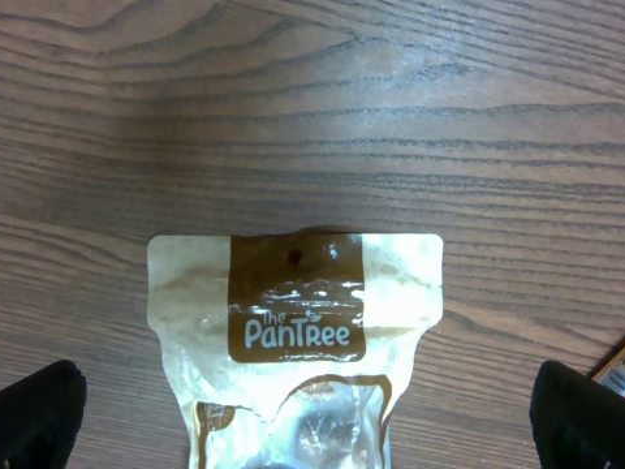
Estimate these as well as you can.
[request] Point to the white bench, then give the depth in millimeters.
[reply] not in the image
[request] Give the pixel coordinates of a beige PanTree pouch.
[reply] (x=296, y=339)
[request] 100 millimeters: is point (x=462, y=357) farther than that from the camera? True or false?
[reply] true
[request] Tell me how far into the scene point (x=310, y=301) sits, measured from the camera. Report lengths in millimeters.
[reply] 215
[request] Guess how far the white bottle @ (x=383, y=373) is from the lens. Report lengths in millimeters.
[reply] not in view
